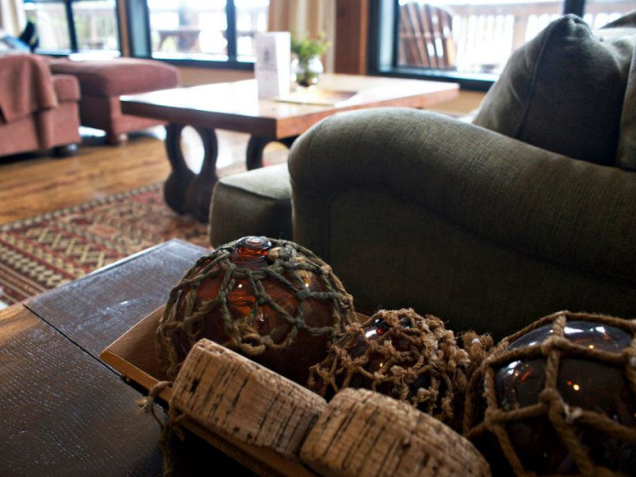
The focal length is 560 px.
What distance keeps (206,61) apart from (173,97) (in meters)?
3.13

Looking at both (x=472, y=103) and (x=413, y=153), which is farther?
(x=472, y=103)

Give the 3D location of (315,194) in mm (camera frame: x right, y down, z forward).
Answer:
(-5, -79, 986)

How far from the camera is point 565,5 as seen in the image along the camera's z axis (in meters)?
3.24

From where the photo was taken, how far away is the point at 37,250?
1991 mm

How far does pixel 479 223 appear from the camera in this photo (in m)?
0.80

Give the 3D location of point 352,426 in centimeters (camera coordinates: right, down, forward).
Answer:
(2, 12, 35)

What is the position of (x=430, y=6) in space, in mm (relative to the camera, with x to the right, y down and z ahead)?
(804, -1649, 3973)

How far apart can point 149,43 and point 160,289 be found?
5.30 meters

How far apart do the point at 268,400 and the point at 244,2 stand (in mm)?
5635

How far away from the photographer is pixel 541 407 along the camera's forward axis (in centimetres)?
34

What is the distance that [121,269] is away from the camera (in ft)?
3.12

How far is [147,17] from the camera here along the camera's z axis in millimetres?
5520

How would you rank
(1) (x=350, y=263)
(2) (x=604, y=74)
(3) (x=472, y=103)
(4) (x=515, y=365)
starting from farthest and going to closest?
(3) (x=472, y=103) > (1) (x=350, y=263) > (2) (x=604, y=74) > (4) (x=515, y=365)

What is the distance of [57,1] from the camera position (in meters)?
6.20

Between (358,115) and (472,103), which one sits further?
(472,103)

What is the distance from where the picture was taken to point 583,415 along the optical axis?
0.33m

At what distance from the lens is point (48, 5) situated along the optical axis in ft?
21.3

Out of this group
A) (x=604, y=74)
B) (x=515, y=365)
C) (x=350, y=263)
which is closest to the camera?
(x=515, y=365)

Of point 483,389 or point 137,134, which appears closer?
point 483,389

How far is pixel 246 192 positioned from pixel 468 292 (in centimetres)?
54

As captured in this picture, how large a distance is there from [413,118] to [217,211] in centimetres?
53

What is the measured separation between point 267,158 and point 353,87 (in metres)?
0.89
